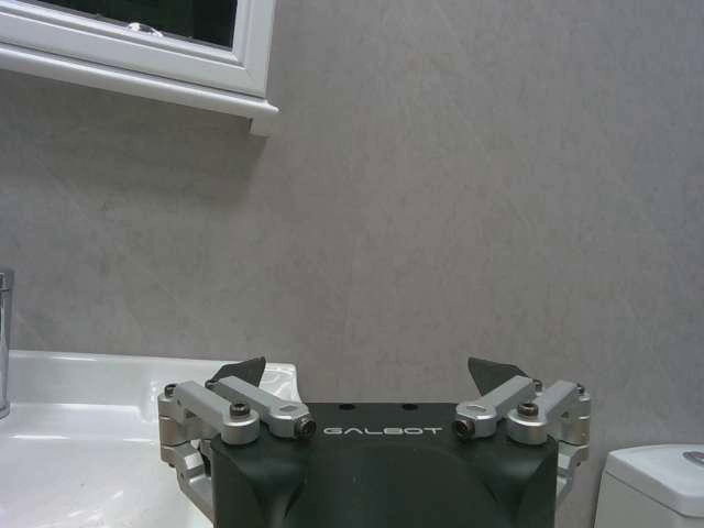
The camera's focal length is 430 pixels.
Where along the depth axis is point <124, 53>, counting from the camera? About 52 centimeters from the camera.
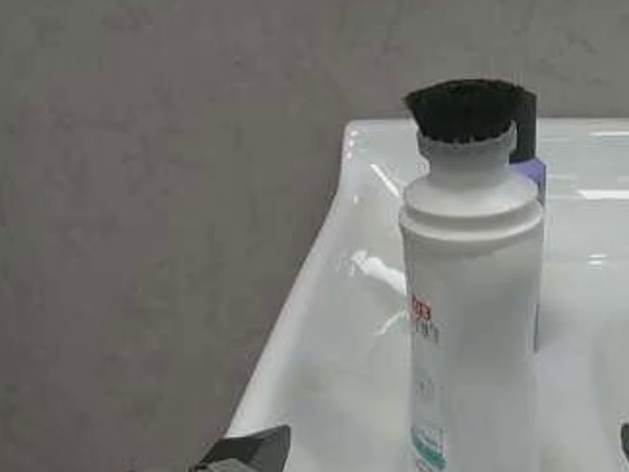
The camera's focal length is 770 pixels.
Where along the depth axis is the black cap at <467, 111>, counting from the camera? About 19 centimeters from the camera.
